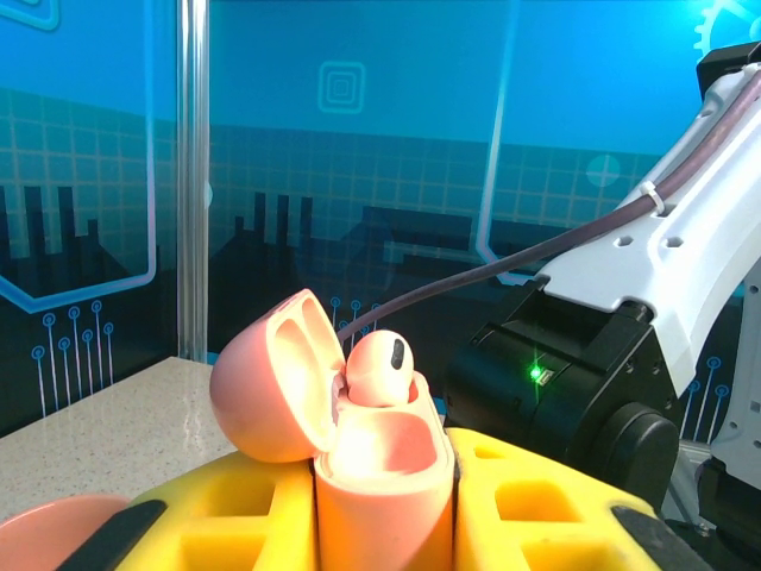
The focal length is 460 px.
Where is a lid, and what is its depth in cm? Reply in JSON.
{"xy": [278, 374], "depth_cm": 6.1}
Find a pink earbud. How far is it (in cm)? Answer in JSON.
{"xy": [382, 363], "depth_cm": 9.1}
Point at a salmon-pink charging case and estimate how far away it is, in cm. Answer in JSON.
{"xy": [384, 460], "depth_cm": 7.2}
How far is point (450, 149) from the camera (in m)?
0.696
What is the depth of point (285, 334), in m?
0.076
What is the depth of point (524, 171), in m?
0.674
